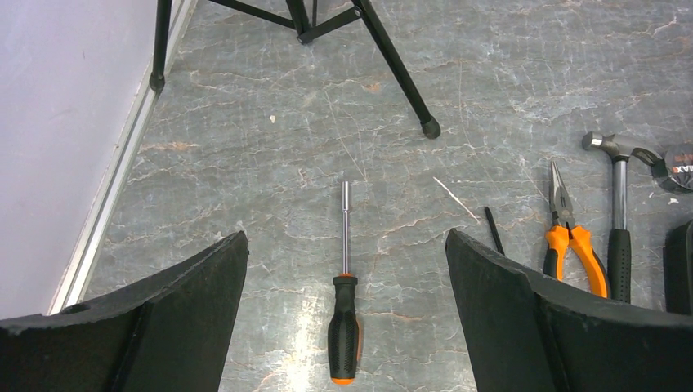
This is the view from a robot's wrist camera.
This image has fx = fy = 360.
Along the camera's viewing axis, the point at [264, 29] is 0.46 meters out.
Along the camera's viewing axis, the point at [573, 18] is 0.45 meters out.
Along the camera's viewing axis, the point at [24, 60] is 0.33 meters out.
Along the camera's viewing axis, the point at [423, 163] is 0.40 meters out.
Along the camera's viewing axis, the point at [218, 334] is 0.11 meters out.
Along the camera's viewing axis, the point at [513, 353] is 0.09 meters out.
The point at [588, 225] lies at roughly 0.37 meters from the camera.
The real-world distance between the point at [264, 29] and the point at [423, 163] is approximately 0.27 meters.
